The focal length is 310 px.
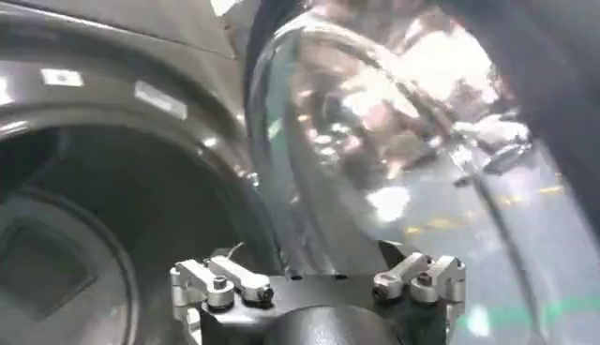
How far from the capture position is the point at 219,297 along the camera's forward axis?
0.127 metres
